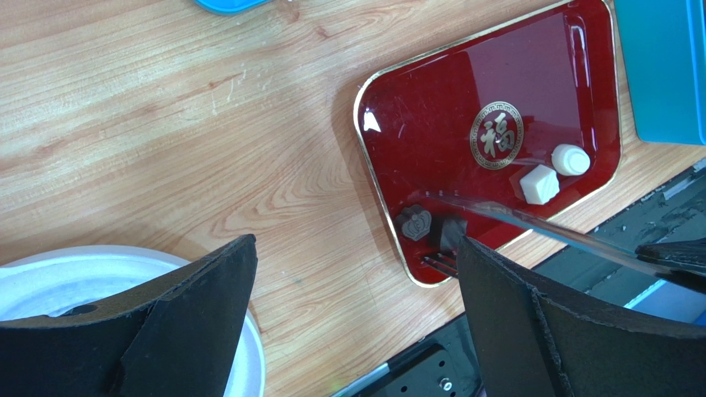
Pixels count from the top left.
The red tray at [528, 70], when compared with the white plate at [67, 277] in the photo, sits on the right.
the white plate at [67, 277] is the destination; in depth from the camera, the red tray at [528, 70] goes closer
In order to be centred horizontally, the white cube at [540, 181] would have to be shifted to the left.
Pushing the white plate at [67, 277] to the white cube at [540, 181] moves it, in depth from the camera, farther
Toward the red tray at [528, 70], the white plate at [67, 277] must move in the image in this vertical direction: up.
